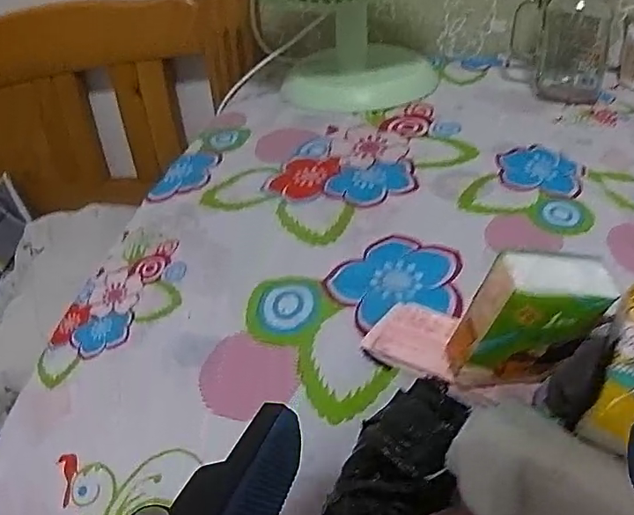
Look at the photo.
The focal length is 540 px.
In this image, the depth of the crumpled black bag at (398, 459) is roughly 0.19 m.
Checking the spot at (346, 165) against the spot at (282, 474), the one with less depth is the spot at (282, 474).
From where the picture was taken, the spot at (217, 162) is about 0.48 m away.
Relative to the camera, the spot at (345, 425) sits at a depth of 0.25 m.
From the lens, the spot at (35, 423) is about 0.27 m away.
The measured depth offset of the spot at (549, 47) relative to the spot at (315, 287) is 0.16 m.
